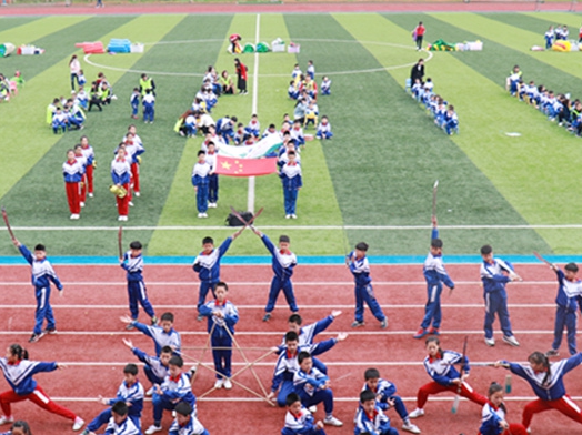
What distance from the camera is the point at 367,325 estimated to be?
14.4 meters

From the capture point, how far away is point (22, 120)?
29.1 m

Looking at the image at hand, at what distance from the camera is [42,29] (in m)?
56.5

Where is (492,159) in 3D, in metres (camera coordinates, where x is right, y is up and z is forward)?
(6.40, 1.87, 24.64)

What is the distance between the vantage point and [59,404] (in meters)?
11.7

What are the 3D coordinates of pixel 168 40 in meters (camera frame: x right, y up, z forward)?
(-8.14, 11.75, 49.62)

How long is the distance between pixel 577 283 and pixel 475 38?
39.3 m

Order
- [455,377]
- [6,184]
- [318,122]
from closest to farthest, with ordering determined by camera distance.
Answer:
[455,377]
[6,184]
[318,122]

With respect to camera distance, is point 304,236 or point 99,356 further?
point 304,236

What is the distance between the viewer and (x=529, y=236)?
18581 millimetres

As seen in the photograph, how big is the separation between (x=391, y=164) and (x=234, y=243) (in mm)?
7508

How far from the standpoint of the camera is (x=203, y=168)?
754 inches

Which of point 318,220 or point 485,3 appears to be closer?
point 318,220

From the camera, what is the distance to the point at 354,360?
43.3 feet

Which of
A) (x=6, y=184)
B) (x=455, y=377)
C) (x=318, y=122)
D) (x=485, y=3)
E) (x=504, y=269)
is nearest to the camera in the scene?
(x=455, y=377)

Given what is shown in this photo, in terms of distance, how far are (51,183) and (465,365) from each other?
14671 mm

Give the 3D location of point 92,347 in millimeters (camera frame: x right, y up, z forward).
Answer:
(-3524, -2321, 13353)

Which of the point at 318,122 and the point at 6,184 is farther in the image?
the point at 318,122

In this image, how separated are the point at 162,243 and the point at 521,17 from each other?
51.6 meters

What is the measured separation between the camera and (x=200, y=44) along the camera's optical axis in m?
47.1

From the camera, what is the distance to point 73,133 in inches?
1073

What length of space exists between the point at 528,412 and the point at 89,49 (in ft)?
127

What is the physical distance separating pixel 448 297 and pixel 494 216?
5.01m
